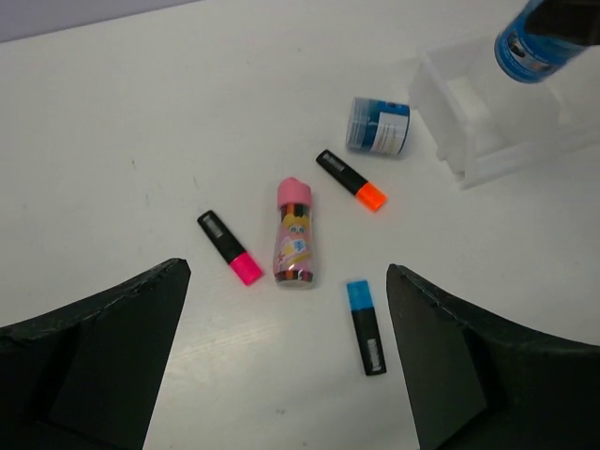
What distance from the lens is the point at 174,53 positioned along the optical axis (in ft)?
1.809

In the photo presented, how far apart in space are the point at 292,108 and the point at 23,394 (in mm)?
505

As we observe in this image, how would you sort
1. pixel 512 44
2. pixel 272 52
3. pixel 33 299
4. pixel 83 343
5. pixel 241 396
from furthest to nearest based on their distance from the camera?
pixel 272 52 → pixel 33 299 → pixel 241 396 → pixel 512 44 → pixel 83 343

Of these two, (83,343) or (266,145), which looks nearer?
(83,343)

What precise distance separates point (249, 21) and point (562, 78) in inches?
19.00

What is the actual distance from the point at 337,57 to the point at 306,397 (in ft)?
1.559

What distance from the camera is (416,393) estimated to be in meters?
0.111

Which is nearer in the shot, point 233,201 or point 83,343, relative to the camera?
point 83,343

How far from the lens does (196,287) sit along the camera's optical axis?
0.434m

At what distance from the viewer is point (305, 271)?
15.83 inches

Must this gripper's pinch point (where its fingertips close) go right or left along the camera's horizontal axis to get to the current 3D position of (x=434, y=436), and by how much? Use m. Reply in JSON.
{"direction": "right", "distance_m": 0.042}

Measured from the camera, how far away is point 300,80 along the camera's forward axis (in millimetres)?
543

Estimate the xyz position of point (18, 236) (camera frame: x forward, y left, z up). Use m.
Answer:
(0.447, 0.346, -0.010)

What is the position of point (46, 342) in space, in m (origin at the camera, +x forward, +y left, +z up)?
(0.069, 0.048, -0.022)

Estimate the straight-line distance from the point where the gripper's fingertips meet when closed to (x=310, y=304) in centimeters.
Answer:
29.3

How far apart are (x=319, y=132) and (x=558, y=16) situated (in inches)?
11.56

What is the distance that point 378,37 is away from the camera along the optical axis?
0.577 metres

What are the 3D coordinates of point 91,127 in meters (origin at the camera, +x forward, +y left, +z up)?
(0.502, 0.287, 0.138)

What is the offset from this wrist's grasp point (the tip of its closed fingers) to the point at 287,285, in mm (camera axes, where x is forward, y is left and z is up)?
(273, 8, -49)

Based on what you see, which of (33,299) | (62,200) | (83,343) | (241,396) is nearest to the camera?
(83,343)

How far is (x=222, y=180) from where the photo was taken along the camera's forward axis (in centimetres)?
48.2

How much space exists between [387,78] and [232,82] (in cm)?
23.2

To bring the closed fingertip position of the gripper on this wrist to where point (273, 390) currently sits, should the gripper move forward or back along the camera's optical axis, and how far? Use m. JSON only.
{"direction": "forward", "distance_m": 0.250}

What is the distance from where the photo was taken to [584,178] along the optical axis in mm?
503

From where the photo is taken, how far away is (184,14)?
579 millimetres

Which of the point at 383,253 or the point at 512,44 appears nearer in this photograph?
the point at 512,44

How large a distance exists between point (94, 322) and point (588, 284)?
550 mm
